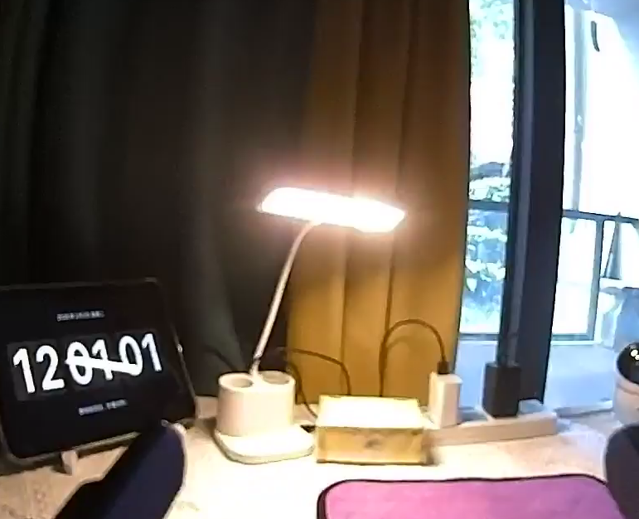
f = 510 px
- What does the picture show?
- A light-coloured tabletop holds a tablet showing the time, a glowing desk lamp, a yellowish box, a power strip with plugs and a purple mat, with curtains and a window behind.
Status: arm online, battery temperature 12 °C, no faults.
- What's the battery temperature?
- 12 °C
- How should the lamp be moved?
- Hold it by the base, gently.
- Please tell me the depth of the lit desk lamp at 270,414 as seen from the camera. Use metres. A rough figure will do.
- 0.56 m
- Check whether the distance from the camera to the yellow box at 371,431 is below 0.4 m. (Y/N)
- N
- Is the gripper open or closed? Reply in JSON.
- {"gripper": "open"}
